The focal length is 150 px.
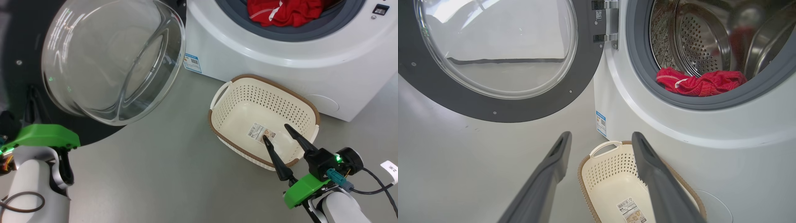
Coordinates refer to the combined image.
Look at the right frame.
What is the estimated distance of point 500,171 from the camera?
54.4cm

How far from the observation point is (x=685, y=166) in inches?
14.41

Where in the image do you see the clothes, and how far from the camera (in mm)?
(701, 84), 324 mm

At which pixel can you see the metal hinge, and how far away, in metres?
(610,37), 0.408 metres

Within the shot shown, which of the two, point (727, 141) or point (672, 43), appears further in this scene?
point (672, 43)

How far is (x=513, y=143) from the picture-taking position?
2.168ft

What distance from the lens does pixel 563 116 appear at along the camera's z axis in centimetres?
81.2

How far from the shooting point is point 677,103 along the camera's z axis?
342 millimetres

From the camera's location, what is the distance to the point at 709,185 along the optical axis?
13.00 inches

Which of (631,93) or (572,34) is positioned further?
(631,93)

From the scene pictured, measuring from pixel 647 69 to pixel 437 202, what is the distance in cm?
74.5

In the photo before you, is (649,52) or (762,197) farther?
(649,52)

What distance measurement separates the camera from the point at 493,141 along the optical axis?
67.6 cm

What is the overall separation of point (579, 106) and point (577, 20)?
22.41 inches

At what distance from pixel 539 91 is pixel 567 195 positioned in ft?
1.071

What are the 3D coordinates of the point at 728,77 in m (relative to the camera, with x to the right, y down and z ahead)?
(0.269, -0.069, 0.302)

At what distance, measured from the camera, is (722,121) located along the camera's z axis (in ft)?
0.923

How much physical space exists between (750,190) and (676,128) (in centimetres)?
17.0

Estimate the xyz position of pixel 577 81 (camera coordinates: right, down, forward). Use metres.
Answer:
(-0.055, -0.080, 0.424)
